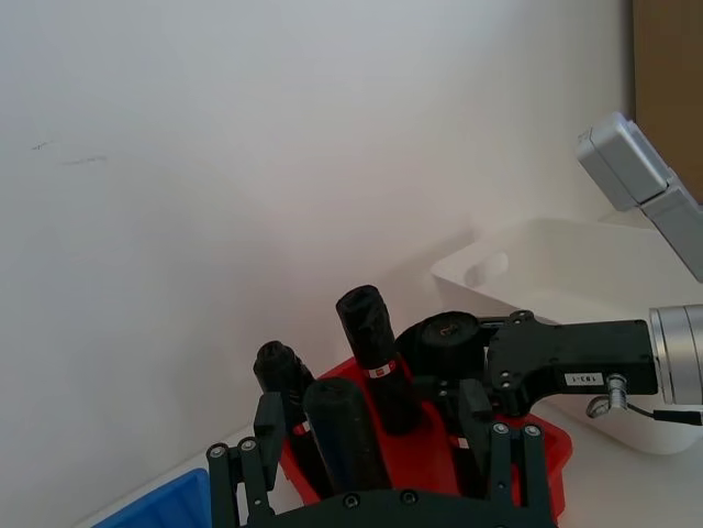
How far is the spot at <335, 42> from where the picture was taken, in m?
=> 0.508
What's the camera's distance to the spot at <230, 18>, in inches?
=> 17.7
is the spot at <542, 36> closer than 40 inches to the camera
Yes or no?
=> Yes.
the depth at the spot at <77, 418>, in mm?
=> 442
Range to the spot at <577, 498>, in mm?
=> 338
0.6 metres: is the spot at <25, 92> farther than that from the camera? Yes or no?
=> No.
